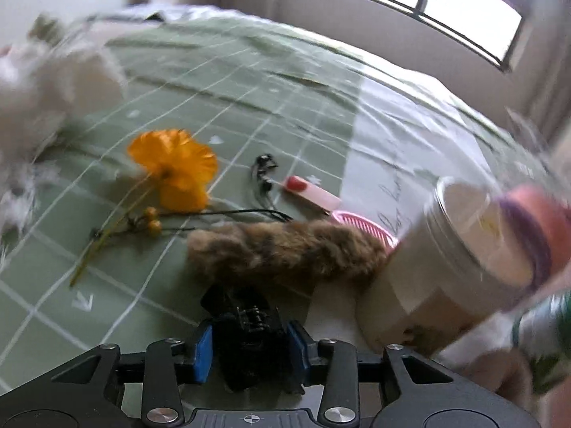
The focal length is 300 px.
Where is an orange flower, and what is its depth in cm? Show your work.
Pixel: (181, 164)
Endpoints: (156, 181), (209, 147)
Size in pixels = √((209 − 156)² + (181 − 147)²) = 63 px
Actual size ≈ 4.6 cm
Distance = focal length × actual size ÷ size in pixels = 300 × 4.6 ÷ 63 = 21.9 cm
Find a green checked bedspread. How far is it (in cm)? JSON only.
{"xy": [371, 130], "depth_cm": 37.6}
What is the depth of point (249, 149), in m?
0.277
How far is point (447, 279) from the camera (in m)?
0.119
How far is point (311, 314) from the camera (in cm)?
18.5
